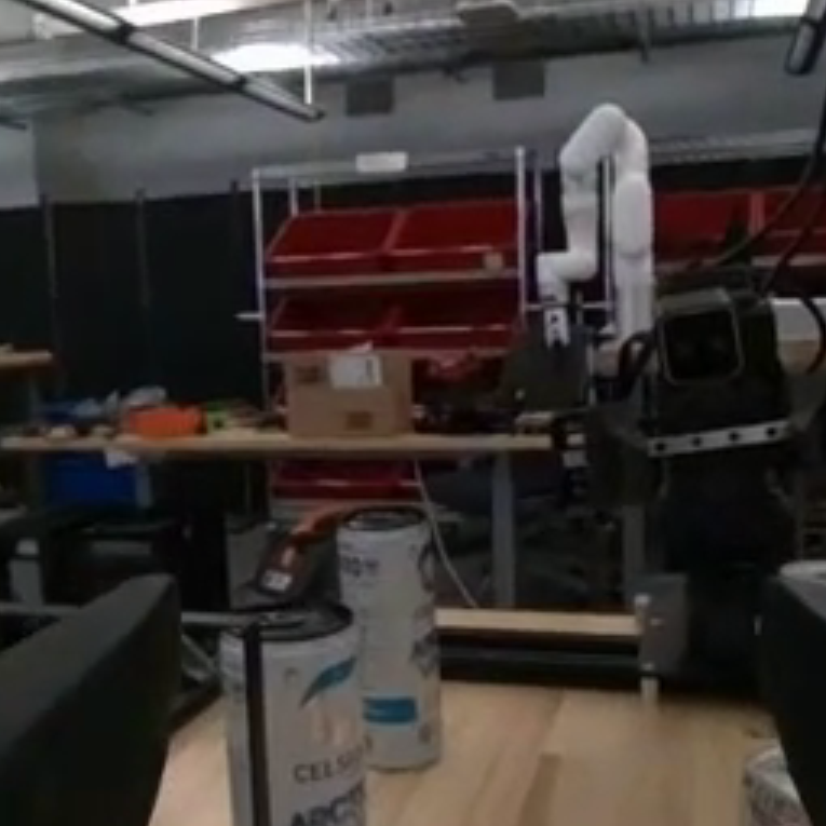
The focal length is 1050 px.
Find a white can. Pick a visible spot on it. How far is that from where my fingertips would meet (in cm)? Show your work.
Where the fingertips would meet: pixel (492, 634), depth: about 11.0 cm
White can: pixel (383, 536), depth: about 62.0 cm
Forward = object depth - fingertip depth = 62.0 - 11.0 = 51.0 cm
Right of the fingertips: about -1.7 cm
Down from the fingertips: about 3.1 cm
Distance = sqrt(forward^2 + right^2 + down^2) = sqrt(51.0^2 + (-1.7)^2 + 3.1^2) = 51.1 cm
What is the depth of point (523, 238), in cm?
458.2
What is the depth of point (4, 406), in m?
4.247
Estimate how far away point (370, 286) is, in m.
4.659
